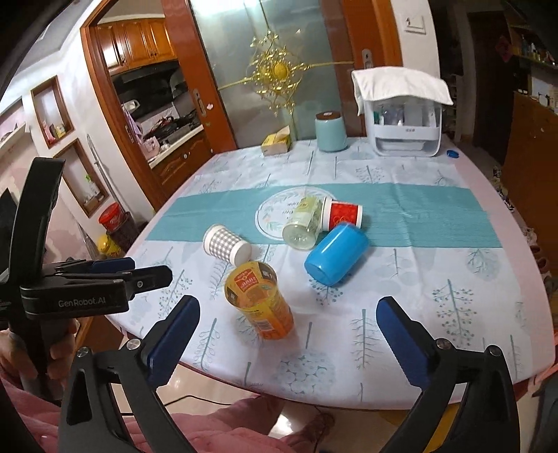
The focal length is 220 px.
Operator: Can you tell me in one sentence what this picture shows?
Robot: A black gripper is held over a dining table with a patterned cloth, where several colourful cylinder-shaped objects sit in a group, with a kitchen visible through a doorway behind.
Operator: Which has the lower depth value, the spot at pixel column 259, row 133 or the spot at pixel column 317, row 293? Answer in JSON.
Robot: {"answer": "spot at pixel column 317, row 293"}
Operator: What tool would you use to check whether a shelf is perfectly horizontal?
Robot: A spirit level
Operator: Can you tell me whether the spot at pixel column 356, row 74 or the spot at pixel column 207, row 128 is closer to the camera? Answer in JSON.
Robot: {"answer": "spot at pixel column 356, row 74"}
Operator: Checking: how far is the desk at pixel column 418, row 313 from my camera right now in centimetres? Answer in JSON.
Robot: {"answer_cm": 32.4}
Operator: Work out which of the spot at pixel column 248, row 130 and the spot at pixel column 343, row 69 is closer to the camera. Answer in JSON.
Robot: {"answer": "spot at pixel column 343, row 69"}
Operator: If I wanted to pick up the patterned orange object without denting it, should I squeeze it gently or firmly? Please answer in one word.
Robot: Gently
